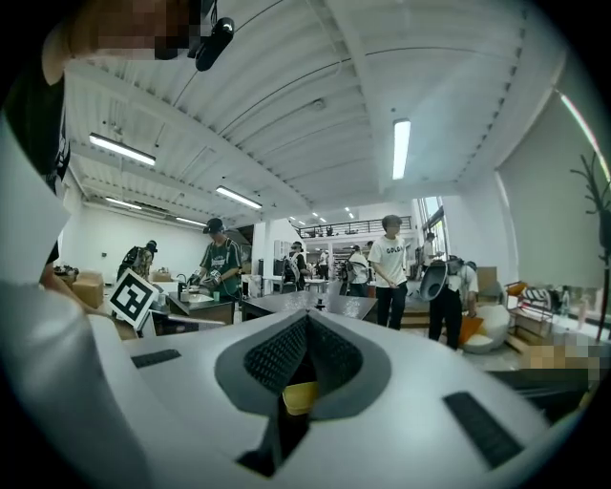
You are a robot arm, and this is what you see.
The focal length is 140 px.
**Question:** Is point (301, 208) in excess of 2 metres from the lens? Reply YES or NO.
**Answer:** YES

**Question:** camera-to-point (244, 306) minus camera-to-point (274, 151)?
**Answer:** -1.52 metres

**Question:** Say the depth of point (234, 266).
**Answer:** 1.55 metres

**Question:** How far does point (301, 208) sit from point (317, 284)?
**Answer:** 2.00 metres

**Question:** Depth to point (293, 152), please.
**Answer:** 1.98 metres

